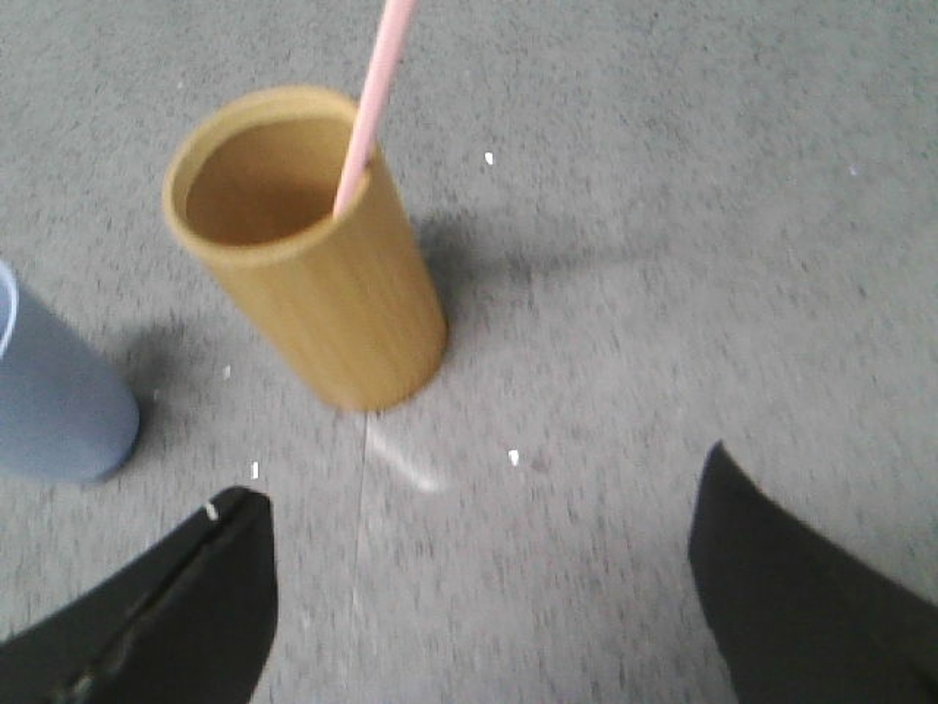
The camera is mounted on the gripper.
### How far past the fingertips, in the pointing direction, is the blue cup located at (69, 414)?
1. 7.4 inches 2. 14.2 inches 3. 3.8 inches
1. 7.4 inches

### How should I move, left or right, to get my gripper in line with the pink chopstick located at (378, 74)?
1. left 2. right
1. left

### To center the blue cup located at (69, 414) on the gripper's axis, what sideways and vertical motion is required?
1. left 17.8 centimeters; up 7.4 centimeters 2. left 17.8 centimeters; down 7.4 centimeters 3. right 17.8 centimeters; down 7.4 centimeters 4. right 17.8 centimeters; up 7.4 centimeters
2. left 17.8 centimeters; down 7.4 centimeters

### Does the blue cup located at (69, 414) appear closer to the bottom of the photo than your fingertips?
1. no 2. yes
1. no

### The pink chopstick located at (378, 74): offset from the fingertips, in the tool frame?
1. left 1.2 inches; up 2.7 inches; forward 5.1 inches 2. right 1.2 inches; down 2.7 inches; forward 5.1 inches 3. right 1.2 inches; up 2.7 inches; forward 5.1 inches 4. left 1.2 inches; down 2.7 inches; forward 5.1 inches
1. left 1.2 inches; up 2.7 inches; forward 5.1 inches

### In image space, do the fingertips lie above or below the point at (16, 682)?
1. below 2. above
2. above

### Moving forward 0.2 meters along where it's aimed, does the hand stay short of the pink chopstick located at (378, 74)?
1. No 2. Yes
1. No

